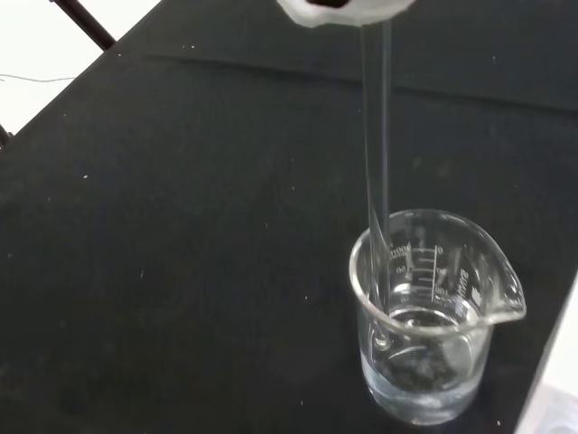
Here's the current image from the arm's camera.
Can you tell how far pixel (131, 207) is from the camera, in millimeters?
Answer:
Somewhere near 431 mm.
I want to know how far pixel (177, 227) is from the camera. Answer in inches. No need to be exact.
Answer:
Estimated at 16 in.
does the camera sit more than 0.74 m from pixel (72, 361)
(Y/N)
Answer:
N
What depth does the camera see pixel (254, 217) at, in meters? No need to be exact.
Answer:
Close to 0.41 m.
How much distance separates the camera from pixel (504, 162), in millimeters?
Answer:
It's 409 mm away.
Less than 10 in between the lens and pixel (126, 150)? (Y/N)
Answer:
N
